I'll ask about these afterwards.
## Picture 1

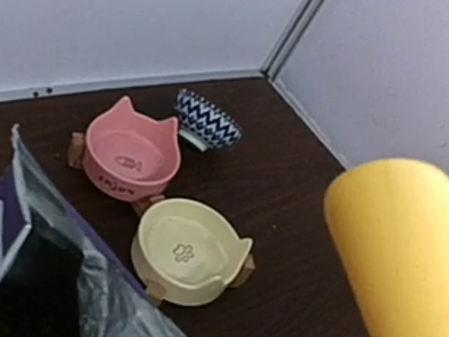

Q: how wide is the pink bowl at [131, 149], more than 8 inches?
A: no
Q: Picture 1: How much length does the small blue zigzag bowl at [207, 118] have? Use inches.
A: It comes to about 3.8 inches.
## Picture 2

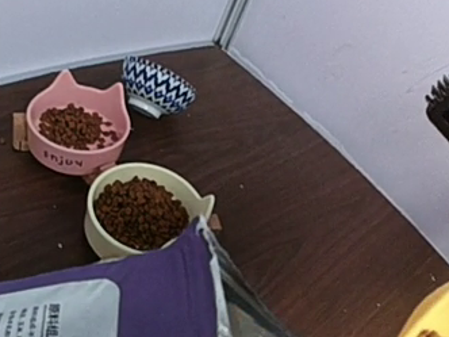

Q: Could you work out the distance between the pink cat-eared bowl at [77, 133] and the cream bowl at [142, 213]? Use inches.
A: Approximately 5.9 inches.
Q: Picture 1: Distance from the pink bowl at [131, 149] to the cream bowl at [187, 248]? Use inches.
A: Close to 6.4 inches.
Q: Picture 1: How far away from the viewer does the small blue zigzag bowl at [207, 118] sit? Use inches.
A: 26.8 inches from the camera.
